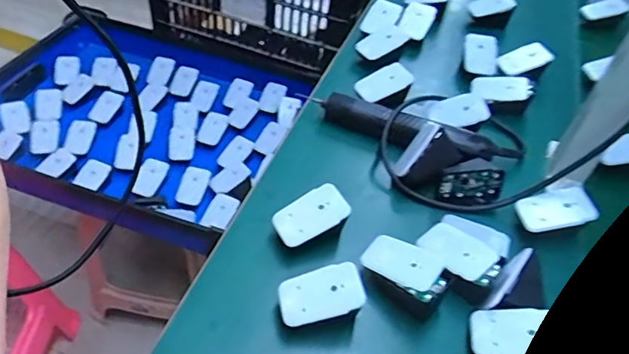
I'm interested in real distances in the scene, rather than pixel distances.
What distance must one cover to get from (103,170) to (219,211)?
21.8cm

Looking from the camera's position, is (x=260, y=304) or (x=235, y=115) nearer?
(x=260, y=304)

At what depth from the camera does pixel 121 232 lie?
1293mm

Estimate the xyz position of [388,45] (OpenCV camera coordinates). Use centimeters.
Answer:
(10.5, -18.6, 70.1)

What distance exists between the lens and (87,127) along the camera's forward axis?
36.78 inches

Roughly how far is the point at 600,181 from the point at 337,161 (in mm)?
308

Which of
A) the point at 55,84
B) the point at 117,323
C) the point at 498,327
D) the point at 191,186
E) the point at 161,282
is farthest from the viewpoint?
the point at 161,282

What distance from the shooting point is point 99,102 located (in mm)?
959

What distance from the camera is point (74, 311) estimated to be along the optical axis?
1.158 metres

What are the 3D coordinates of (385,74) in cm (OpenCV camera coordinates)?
(9.0, -13.0, 62.5)

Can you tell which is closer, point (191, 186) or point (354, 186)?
point (354, 186)

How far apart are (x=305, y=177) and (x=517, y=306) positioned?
0.837 feet

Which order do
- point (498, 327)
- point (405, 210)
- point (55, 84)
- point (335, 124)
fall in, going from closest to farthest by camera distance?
point (498, 327)
point (405, 210)
point (335, 124)
point (55, 84)

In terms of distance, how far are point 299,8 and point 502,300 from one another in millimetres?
690

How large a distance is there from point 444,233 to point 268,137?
53.0 centimetres

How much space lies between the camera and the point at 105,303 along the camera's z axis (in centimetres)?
108.3

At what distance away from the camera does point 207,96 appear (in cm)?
101.4

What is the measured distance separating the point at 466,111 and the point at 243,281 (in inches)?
13.11

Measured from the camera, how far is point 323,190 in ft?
1.579

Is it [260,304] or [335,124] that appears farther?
[335,124]

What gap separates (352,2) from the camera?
2.901ft

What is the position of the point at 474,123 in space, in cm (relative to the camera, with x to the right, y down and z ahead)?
(19.2, -6.5, 59.6)

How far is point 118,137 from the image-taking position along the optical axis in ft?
2.968
